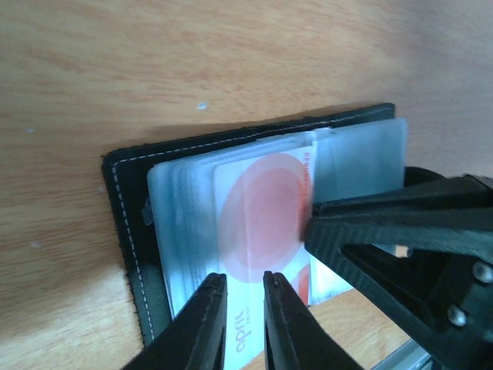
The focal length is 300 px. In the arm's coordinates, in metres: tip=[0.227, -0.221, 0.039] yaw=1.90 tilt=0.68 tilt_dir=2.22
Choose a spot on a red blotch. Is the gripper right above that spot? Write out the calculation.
Red blotch: pixel (262, 216)
Spot straight below the gripper: (218, 267)
Gap right in the image ≈ 0.021 m
Gap up in the image ≈ 0.014 m
Image right, in the arm's axes = (cos(yaw), sin(yaw)) = (cos(1.90), sin(1.90)) = (-0.323, 0.946)
Image up, in the arm's axes = (-sin(yaw), cos(yaw)) = (-0.946, -0.323)
Move = gap right × image right + gap up × image up = 0.021 × (-0.323, 0.946) + 0.014 × (-0.946, -0.323) = (-0.020, 0.015) m
New position = tip + move = (0.227, -0.221) + (-0.020, 0.015) = (0.207, -0.206) m
Length of the move = √((-0.020)² + 0.015²) = 0.025 m
Lined up (within 0.02 m)? 0.025 ≥ 0.02, so no
